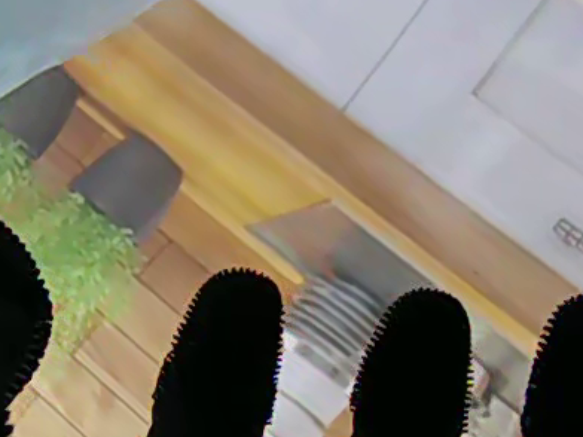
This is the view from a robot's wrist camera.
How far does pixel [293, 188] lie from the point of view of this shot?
About 0.446 metres.
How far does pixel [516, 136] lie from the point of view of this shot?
About 0.428 metres.
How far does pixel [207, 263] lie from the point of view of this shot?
About 0.444 metres.
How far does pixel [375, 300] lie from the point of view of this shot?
About 0.426 metres.
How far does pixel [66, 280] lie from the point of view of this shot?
About 0.452 metres.
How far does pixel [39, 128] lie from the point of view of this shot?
About 0.478 metres.
